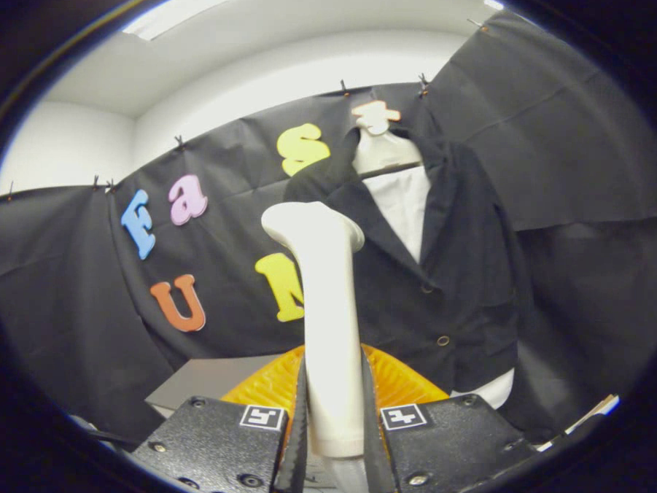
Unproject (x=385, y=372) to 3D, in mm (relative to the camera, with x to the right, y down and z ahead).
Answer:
(28, 74, 101)

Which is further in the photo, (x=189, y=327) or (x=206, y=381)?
(x=189, y=327)

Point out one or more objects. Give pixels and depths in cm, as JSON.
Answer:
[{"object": "dark buttoned jacket", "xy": [449, 276], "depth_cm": 36.2}, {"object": "smooth white steamer", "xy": [327, 305], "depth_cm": 12.8}]

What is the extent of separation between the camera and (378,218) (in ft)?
1.200

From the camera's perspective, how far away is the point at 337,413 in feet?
0.283

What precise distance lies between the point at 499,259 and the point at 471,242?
0.253 ft

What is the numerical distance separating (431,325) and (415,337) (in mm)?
35

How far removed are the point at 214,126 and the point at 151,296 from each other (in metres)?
0.947

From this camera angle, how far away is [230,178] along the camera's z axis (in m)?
0.846

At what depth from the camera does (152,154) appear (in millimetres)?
816

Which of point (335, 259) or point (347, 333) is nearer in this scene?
point (347, 333)

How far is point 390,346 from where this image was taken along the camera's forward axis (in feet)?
1.159

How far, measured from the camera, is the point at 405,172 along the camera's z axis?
39.5 cm

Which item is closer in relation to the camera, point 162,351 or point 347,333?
point 347,333

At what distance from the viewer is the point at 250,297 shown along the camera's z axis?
34.44 inches

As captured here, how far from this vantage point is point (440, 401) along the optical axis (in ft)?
0.203

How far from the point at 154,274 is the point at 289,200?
891 millimetres

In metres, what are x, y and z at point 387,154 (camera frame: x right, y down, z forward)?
(0.111, -0.202, 0.409)
